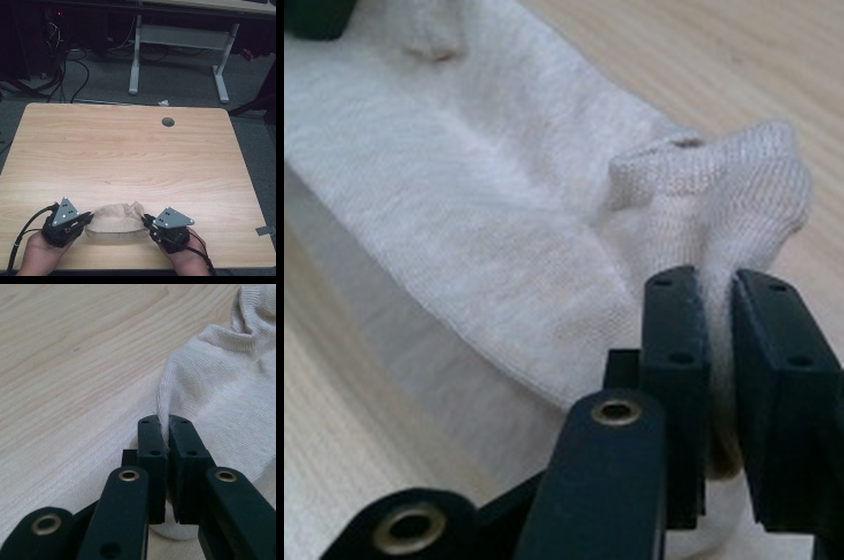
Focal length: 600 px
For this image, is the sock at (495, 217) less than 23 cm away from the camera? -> Yes.
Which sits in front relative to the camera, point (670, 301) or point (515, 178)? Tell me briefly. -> Point (670, 301), I think.
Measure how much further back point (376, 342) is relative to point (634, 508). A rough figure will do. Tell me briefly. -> Close to 11 cm.
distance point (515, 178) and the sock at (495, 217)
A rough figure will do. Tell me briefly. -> I get 2 cm.
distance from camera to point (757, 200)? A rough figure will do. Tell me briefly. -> The depth is 10 cm.
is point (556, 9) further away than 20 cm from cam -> Yes.
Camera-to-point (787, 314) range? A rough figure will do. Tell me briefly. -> It's 8 cm away.
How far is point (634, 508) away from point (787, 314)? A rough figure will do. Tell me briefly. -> Close to 4 cm.
